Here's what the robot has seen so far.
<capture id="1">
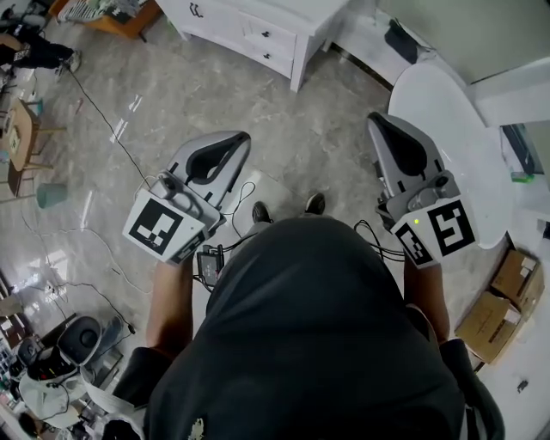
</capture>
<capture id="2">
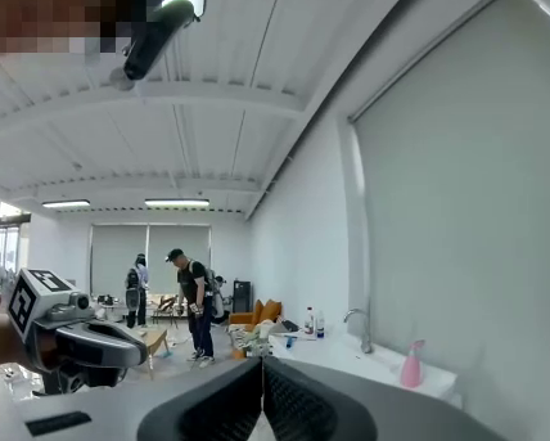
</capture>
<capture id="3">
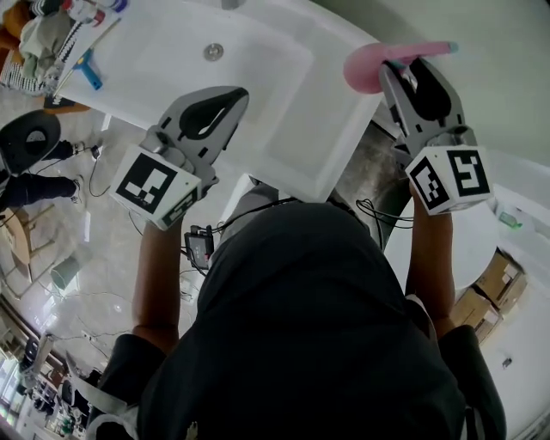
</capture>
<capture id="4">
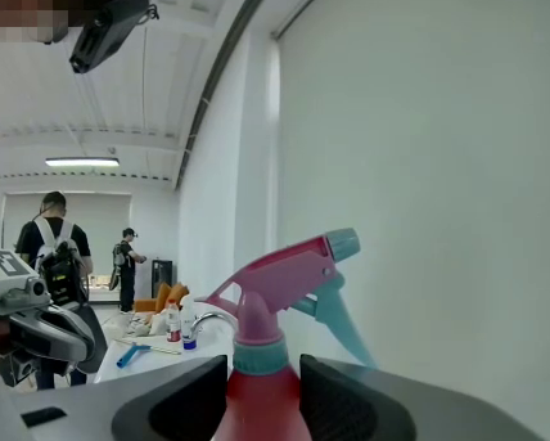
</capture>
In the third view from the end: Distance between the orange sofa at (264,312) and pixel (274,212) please 157 cm
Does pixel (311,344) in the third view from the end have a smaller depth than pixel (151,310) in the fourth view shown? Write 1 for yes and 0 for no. 1
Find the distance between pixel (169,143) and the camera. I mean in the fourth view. 261 cm
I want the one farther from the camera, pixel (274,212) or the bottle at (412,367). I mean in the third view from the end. pixel (274,212)
